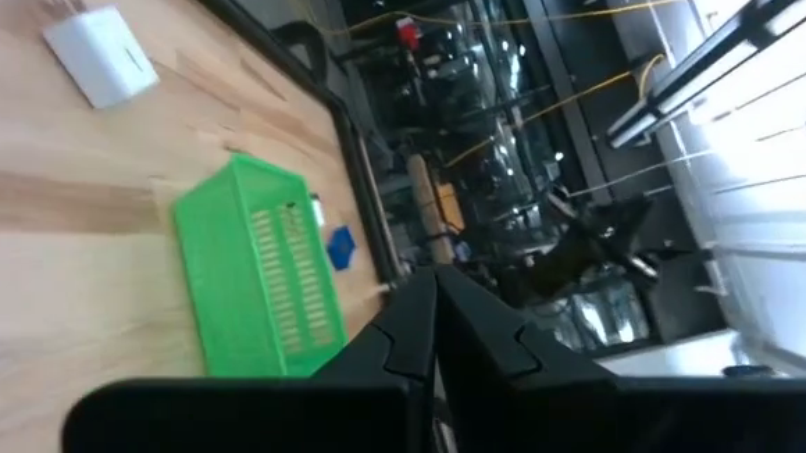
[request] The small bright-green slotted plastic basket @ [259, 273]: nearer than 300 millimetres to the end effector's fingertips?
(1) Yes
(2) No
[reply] 1
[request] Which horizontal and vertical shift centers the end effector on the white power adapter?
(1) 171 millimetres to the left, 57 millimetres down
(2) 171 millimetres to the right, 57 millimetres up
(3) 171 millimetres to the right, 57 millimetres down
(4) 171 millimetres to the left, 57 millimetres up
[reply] 4
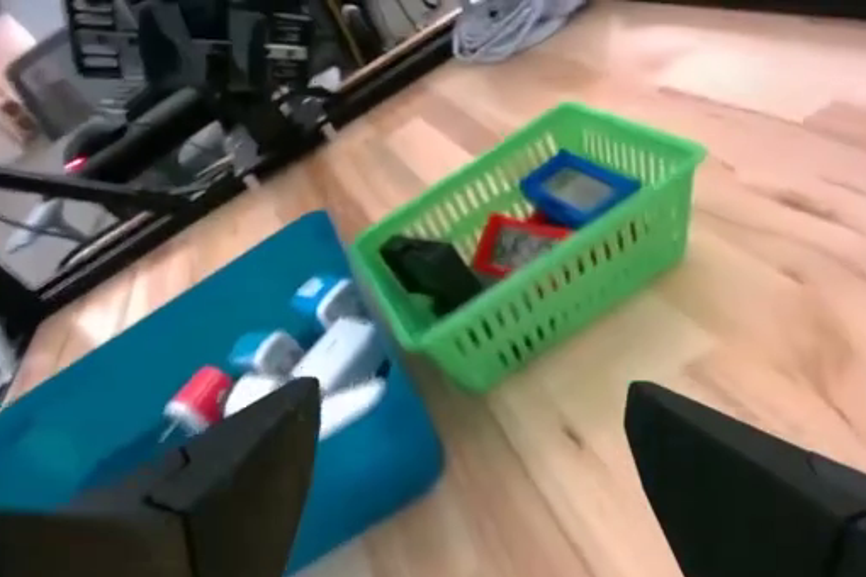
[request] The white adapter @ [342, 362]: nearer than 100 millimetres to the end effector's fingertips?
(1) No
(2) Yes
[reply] 1
